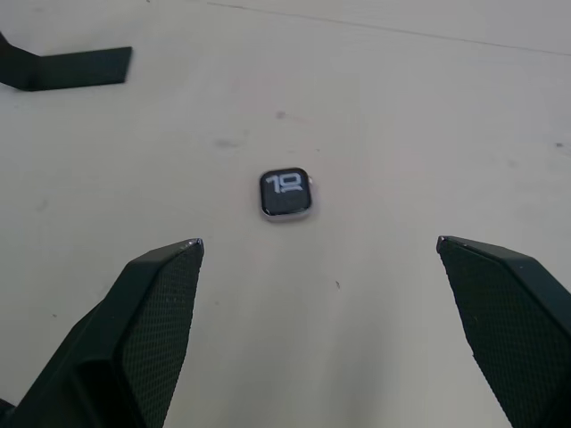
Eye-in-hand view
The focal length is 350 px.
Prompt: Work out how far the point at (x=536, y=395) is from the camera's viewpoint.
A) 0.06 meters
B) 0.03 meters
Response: A

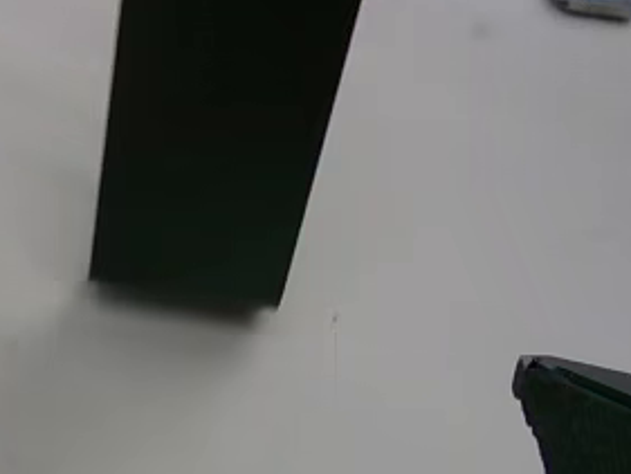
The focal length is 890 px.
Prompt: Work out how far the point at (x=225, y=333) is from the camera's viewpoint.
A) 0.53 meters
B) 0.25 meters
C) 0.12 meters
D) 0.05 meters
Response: B

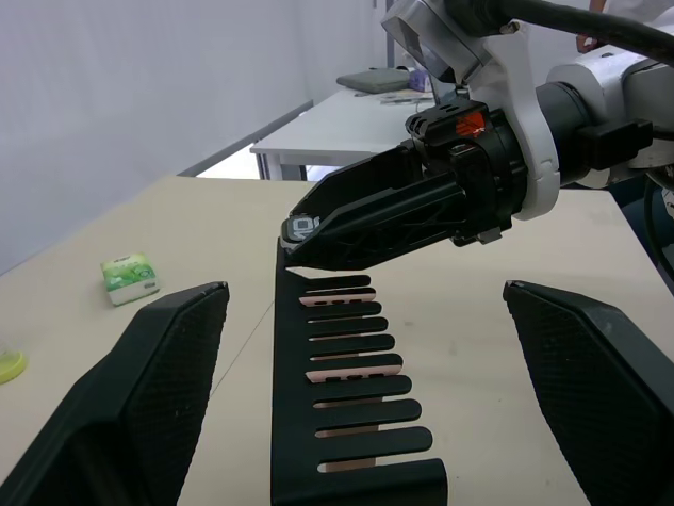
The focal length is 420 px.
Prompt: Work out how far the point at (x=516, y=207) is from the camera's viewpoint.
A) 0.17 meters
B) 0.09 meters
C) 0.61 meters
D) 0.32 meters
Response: A

